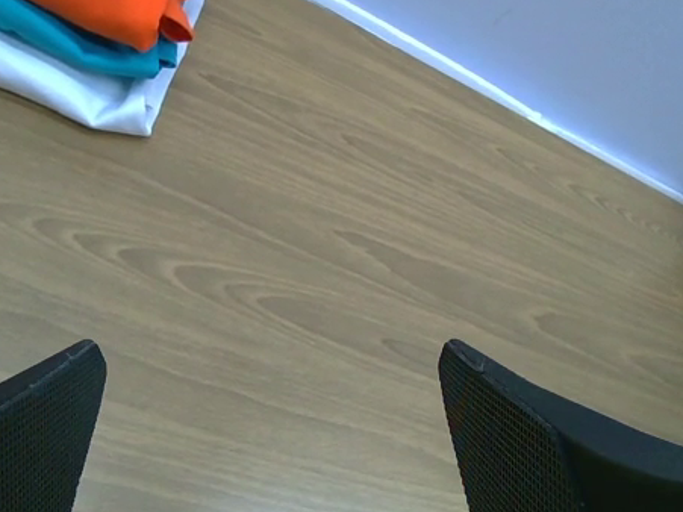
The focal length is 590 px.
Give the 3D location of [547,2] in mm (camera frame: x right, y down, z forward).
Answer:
(184, -227, 555)

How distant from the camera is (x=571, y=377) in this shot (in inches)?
19.43

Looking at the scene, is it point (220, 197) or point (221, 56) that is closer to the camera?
point (220, 197)

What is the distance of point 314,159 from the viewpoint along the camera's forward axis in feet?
1.520

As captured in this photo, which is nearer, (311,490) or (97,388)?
(97,388)

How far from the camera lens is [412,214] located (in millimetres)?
490

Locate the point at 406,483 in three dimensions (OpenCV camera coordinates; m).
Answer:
(0.041, 0.146, 0.377)

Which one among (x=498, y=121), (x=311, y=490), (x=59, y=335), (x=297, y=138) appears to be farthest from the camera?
(x=498, y=121)

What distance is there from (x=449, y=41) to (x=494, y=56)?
4.8 cm

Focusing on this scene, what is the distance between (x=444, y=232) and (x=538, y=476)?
1.348ft

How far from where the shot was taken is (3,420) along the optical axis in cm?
9.4

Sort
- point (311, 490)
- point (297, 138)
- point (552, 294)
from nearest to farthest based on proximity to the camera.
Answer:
1. point (311, 490)
2. point (297, 138)
3. point (552, 294)

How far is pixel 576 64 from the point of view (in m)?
0.603

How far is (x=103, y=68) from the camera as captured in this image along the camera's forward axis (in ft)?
1.173

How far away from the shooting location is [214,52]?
46.5cm

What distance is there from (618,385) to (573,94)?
0.979 ft

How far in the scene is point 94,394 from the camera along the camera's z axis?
0.455 feet

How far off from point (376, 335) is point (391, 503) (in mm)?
112

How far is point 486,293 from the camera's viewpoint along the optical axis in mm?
490

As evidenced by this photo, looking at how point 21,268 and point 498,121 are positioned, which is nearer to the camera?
point 21,268

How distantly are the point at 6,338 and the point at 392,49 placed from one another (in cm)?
43.1

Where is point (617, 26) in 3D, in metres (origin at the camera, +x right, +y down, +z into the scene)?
(0.249, -0.207, 0.564)

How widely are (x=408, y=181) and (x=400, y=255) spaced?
7.5 centimetres
